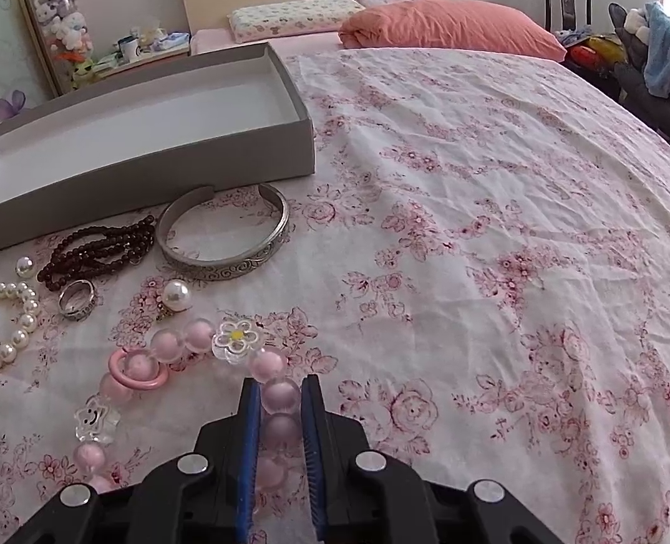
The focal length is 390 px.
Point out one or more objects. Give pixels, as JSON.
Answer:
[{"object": "pink bead bracelet", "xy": [166, 345]}]

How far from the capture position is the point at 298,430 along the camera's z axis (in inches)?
4.46

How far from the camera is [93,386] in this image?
126 millimetres

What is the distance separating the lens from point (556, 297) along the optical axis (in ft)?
0.507

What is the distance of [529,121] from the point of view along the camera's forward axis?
27.7 cm

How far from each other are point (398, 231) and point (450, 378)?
76mm

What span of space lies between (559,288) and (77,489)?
18.9cm

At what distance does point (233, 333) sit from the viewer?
0.140 metres

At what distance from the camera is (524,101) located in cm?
29.7

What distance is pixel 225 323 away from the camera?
0.146m

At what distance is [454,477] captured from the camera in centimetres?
10.7

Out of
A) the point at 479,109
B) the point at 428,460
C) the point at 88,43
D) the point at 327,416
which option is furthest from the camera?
the point at 88,43

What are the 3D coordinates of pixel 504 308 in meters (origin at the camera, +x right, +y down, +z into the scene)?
(0.072, 0.014, 0.151)

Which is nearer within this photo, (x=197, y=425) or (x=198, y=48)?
(x=197, y=425)

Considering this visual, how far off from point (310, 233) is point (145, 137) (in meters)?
0.179

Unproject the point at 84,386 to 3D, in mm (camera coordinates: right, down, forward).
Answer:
(-99, 46, 126)

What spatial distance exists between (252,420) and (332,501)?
31 millimetres

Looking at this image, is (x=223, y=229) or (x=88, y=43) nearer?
(x=223, y=229)
